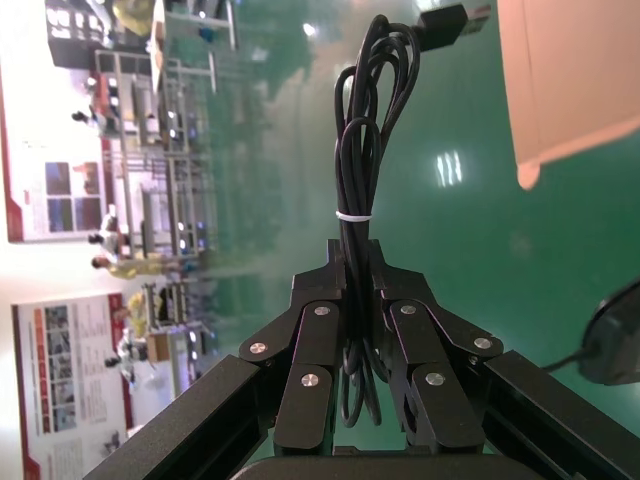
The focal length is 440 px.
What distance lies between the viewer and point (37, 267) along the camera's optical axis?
3.550 metres

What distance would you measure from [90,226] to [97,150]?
0.613 metres

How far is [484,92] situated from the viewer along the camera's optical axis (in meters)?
0.608

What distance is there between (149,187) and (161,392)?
1698mm

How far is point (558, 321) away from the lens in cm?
52.6

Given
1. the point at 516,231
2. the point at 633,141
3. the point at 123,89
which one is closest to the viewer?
the point at 633,141

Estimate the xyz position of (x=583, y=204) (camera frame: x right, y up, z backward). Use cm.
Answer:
(29.7, 4.0, -48.5)

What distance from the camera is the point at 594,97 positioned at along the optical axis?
408 mm

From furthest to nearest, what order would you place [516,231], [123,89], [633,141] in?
[123,89] → [516,231] → [633,141]

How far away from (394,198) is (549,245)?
351mm

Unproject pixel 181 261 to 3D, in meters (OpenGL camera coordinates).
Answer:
(-1.096, -0.171, -3.456)

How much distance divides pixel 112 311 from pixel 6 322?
802 mm

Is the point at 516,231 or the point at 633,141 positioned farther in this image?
the point at 516,231

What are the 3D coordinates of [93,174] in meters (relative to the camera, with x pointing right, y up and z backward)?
(-1.815, 0.525, -3.499)

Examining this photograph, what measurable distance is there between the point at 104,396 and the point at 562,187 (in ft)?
13.293

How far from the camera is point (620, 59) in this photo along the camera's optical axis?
1.255 feet

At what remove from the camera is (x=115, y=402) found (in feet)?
12.138

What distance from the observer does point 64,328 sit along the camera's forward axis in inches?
140.42

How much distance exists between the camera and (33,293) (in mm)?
3550

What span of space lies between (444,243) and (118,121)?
3.195m

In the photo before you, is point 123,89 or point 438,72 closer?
point 438,72

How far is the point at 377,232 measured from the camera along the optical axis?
90.2cm

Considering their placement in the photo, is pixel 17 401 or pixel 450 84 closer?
pixel 450 84
